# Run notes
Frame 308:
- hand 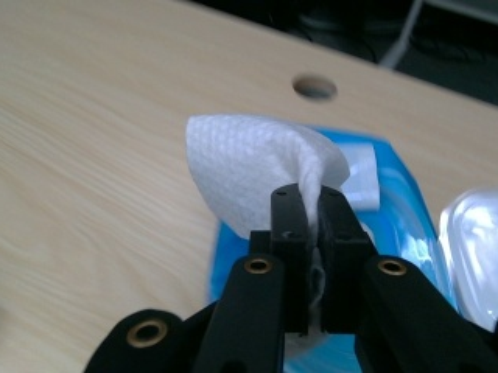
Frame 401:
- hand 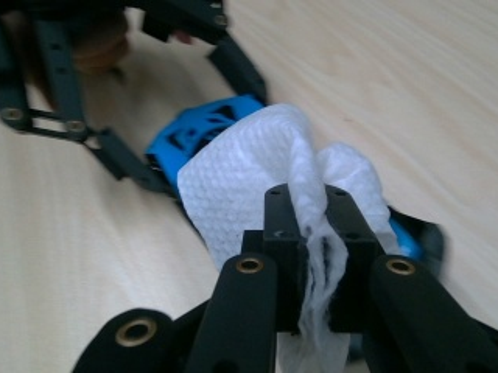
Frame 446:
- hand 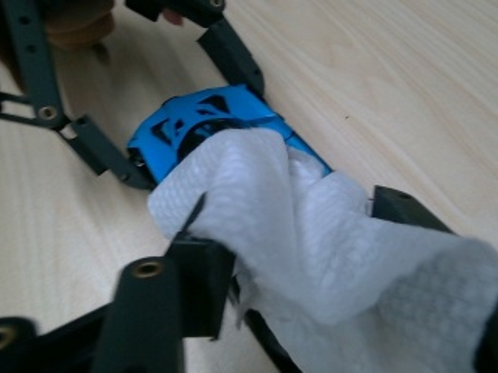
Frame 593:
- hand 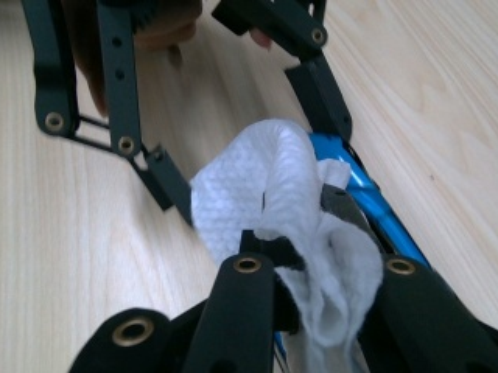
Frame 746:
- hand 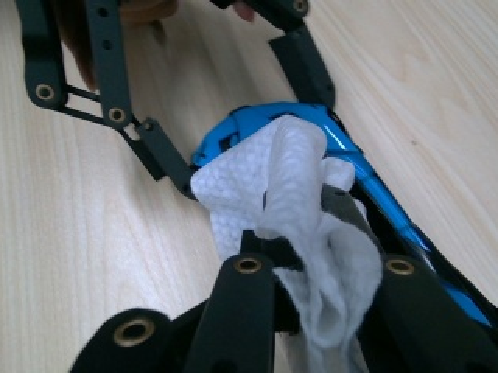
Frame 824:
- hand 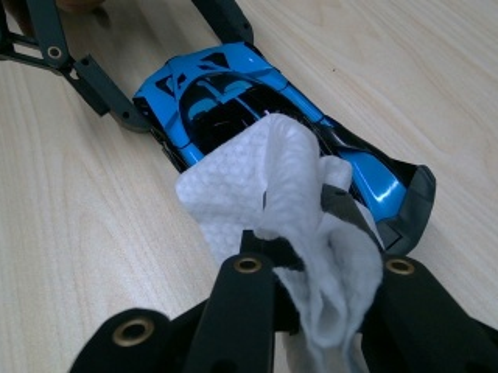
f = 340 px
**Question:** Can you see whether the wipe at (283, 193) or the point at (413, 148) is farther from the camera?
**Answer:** The point at (413, 148).

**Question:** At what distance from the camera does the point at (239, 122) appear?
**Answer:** 5.6 in.

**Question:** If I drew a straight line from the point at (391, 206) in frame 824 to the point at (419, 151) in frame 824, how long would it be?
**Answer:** 3.1 in.

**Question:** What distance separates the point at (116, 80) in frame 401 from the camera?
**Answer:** 9.5 in.

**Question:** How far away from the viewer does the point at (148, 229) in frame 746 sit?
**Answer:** 6.0 in.

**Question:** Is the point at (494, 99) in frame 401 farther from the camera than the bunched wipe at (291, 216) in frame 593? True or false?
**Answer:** True.

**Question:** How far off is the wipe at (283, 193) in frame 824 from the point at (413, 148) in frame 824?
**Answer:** 4.3 in.

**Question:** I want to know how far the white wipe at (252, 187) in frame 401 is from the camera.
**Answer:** 3.7 in.

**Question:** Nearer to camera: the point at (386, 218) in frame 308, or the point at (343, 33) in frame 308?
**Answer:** The point at (386, 218) in frame 308.

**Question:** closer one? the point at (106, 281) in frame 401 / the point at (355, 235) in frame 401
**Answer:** The point at (355, 235) in frame 401.

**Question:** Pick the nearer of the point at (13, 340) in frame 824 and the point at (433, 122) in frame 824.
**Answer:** The point at (13, 340) in frame 824.

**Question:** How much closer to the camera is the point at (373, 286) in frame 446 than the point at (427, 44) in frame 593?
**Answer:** 5.5 in.

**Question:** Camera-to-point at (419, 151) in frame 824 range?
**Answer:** 6.3 in.

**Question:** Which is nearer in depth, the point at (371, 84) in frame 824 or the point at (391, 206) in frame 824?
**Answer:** The point at (391, 206) in frame 824.

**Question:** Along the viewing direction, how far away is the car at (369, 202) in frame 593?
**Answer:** 5.1 in.

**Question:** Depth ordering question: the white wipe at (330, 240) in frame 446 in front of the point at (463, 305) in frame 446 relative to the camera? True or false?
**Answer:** False.

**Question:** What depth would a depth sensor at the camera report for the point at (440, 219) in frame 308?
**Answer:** 10.3 in.

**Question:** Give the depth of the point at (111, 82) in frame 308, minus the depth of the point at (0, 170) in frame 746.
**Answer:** 7.5 in.

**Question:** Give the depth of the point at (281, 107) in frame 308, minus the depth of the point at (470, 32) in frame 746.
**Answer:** 5.6 in.

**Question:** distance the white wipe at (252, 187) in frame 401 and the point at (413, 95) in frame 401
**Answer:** 6.0 in.

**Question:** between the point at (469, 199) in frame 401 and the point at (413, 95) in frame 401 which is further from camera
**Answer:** The point at (413, 95) in frame 401.

